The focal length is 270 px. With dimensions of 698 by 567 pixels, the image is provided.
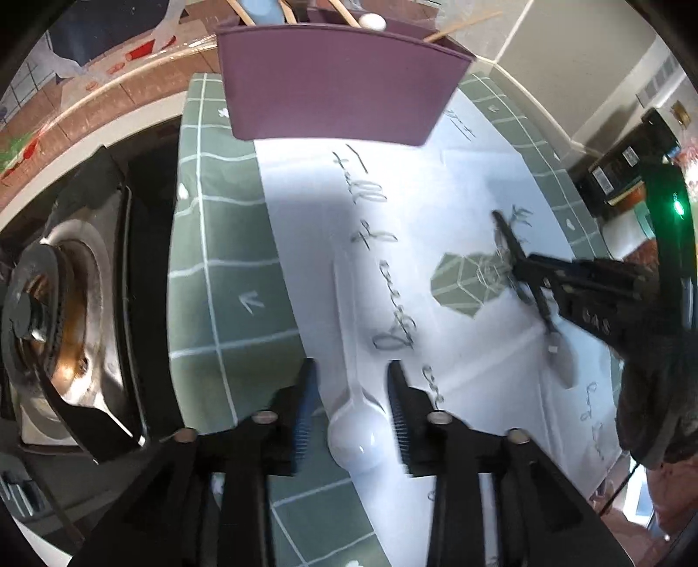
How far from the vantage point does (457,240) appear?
193mm

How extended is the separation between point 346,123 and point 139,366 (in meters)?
0.231

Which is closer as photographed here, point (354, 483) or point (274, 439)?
point (274, 439)

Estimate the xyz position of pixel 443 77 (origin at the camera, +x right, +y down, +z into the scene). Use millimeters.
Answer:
(71, -164, 144)

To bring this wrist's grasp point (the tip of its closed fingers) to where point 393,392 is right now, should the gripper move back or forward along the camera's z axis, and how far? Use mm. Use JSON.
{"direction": "back", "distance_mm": 33}

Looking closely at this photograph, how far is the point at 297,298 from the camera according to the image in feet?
0.519

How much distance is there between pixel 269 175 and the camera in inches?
7.04

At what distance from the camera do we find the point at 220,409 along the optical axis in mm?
119

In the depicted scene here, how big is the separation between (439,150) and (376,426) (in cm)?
24.1

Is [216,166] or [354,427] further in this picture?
[216,166]

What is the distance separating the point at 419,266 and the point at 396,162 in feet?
0.318

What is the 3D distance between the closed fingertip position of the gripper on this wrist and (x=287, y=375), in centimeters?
3.6

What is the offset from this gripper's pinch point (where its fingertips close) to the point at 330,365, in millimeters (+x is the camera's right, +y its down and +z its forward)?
(-11, 5, 17)

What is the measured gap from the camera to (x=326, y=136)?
0.198 metres

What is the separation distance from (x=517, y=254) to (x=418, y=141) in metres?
0.134

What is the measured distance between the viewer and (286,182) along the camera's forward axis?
0.591 feet

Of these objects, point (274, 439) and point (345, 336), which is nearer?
point (274, 439)

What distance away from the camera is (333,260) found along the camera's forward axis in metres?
0.170

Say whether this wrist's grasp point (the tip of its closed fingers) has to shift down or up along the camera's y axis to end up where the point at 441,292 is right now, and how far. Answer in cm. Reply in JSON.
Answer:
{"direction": "up", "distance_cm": 3.7}

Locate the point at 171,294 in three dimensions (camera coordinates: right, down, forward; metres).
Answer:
(-0.101, 0.000, 0.128)

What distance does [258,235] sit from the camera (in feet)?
0.533

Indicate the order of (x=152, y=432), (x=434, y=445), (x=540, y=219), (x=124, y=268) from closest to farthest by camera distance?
(x=434, y=445) < (x=152, y=432) < (x=124, y=268) < (x=540, y=219)

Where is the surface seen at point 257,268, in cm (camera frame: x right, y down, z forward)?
(-5.6, -1.6, 15.6)

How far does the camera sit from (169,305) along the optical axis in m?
0.126

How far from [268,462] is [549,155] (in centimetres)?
42.1

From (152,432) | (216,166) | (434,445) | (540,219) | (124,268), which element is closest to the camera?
(434,445)

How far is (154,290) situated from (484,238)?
24.8 centimetres
